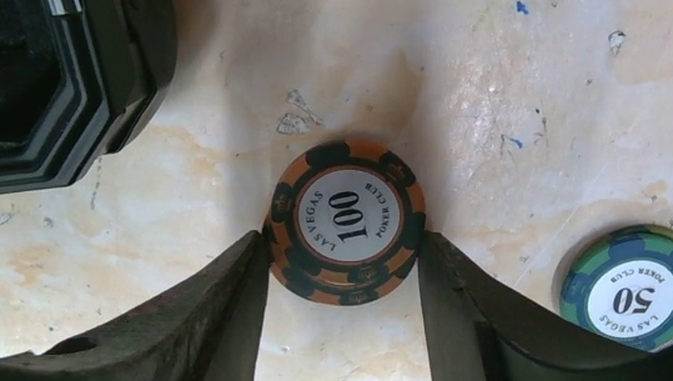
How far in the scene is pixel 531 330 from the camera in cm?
8.0

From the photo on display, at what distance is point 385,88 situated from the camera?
136 millimetres

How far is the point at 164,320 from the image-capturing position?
0.284 feet

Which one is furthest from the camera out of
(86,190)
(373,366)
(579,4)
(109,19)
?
(373,366)

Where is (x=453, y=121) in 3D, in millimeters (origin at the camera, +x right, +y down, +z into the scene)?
(31, -18, 139)

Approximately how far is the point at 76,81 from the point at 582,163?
0.400 ft

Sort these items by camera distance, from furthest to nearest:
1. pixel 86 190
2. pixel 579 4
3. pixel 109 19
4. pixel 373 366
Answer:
pixel 373 366 → pixel 86 190 → pixel 579 4 → pixel 109 19

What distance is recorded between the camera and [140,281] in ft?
0.524

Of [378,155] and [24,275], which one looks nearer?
[378,155]

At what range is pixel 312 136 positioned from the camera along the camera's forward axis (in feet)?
0.465

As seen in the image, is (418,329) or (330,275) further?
(418,329)

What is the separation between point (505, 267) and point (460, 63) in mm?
61

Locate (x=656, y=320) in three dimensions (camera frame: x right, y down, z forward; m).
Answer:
(0.093, 0.038, 0.154)

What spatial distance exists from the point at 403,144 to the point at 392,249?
2.8 centimetres

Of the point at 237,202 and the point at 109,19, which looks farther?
the point at 237,202

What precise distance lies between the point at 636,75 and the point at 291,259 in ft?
0.329

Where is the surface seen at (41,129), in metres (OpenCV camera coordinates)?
(-0.048, -0.010, 0.090)

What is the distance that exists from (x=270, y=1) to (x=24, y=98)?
59mm

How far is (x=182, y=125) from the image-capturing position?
5.56 inches

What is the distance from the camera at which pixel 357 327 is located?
164 millimetres

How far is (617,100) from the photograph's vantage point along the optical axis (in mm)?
136

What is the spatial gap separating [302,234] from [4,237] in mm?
86

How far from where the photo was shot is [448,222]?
0.150 m
